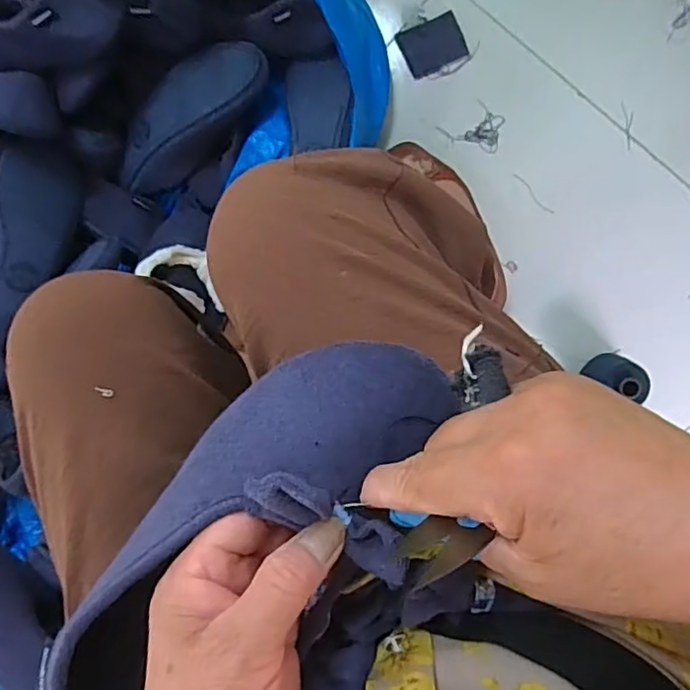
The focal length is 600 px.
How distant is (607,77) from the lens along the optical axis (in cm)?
74.2

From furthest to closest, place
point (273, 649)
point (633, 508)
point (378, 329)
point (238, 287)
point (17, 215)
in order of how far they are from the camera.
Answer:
point (17, 215) > point (238, 287) > point (378, 329) > point (273, 649) > point (633, 508)

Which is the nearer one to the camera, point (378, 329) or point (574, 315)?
point (378, 329)

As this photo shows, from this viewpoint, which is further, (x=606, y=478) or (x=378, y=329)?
(x=378, y=329)

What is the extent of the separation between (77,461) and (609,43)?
767 millimetres

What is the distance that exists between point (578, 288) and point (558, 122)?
0.208 meters

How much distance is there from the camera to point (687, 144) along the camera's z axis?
73.0 cm

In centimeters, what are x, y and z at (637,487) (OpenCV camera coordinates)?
(8.7, 4.2, 17.2)

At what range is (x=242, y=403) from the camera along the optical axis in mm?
274

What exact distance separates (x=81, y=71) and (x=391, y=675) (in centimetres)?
73.4

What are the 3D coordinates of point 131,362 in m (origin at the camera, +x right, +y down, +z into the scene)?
(-0.115, 0.010, 0.329)

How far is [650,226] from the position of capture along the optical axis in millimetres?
736

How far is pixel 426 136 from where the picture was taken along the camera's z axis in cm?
77.9

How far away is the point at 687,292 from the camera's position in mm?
732

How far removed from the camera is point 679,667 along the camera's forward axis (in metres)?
0.237

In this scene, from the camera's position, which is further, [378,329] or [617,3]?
[617,3]

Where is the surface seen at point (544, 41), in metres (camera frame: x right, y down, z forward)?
(0.250, -0.378, 0.748)

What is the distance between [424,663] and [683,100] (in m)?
0.756

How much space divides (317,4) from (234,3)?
0.471 ft

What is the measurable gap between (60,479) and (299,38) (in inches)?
22.74

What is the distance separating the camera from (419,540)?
20.1 cm

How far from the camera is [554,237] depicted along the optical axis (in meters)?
0.750

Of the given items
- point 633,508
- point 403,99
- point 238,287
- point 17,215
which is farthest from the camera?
point 403,99
